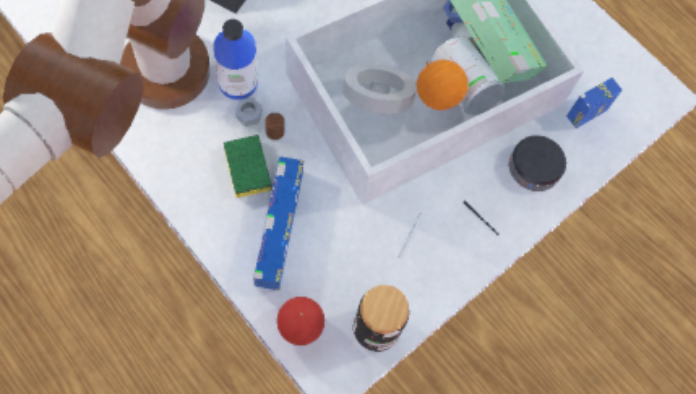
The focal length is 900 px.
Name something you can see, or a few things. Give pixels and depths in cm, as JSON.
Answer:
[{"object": "bottle", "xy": [236, 60], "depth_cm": 133.3}, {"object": "box", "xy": [278, 224], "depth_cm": 133.3}, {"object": "sponge", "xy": [247, 166], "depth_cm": 138.3}]

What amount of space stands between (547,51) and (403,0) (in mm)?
244

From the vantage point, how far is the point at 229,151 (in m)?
1.389

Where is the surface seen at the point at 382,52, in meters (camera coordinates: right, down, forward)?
(0.057, -0.242, 1.494)

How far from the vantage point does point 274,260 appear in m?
1.314

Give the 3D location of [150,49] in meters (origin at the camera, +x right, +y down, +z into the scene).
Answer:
(-0.287, -0.213, 1.281)

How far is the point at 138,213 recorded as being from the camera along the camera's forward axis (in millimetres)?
2109

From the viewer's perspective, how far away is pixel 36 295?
6.647ft

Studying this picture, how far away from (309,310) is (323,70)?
0.419m

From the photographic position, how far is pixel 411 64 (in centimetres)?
149.0

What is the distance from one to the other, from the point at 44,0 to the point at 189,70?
0.975 ft

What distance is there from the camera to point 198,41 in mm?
1443

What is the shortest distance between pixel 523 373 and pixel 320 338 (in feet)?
2.801

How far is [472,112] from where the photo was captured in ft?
4.578

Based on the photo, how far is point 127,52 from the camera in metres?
1.427
